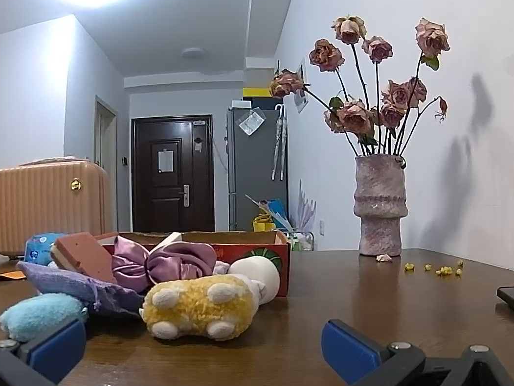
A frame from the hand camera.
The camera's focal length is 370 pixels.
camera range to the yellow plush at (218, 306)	31.2 centimetres
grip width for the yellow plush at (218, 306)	5.3 centimetres
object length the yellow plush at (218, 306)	10.6 centimetres
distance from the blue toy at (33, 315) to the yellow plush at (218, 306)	16.9 centimetres
